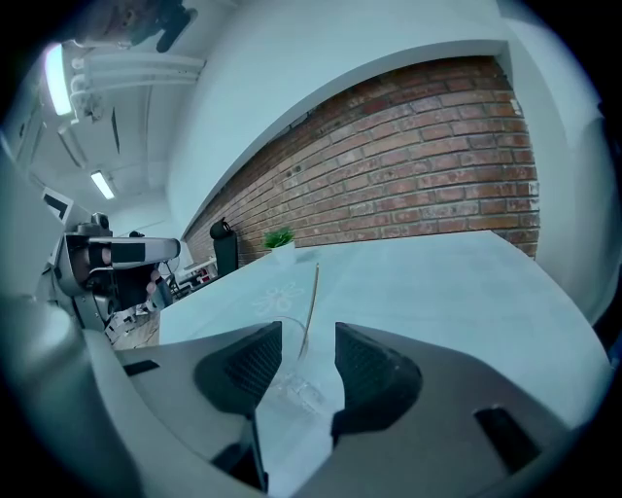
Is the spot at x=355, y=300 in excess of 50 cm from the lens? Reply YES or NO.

NO.

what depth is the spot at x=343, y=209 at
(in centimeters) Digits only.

66.9

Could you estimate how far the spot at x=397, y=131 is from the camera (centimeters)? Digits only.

41.5

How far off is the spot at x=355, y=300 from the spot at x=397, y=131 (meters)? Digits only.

0.615

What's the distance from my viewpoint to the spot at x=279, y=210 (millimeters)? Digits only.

910

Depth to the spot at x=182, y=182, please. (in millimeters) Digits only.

1627

